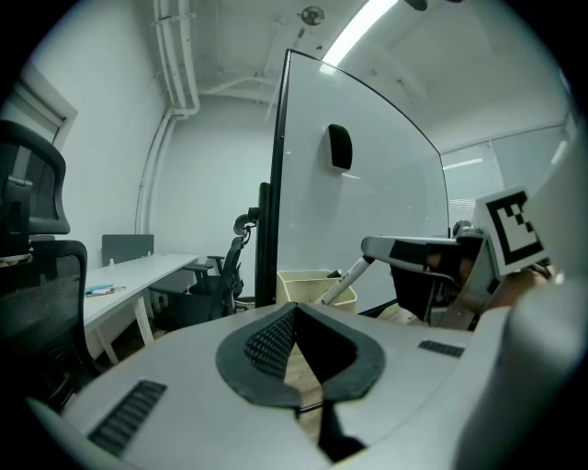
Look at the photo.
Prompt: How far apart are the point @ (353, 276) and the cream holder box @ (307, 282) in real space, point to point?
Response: ~0.093 metres

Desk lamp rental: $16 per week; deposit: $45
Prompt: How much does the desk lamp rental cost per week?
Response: The desk lamp rental costs $16 per week.

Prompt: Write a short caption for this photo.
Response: Whiteboard in a bright white office

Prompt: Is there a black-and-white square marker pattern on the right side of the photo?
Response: Yes, a black-and-white square pattern is visible on the right.

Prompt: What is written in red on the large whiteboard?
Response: Nothing; the whiteboard is blank.

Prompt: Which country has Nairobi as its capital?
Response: Nairobi is the capital of Kenya.

